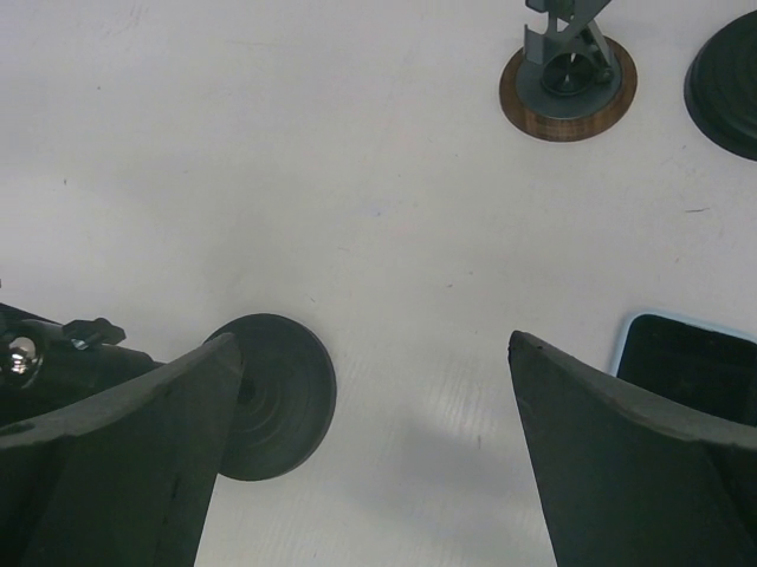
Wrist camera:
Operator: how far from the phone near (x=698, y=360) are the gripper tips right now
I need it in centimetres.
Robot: The gap is 20.8 centimetres.
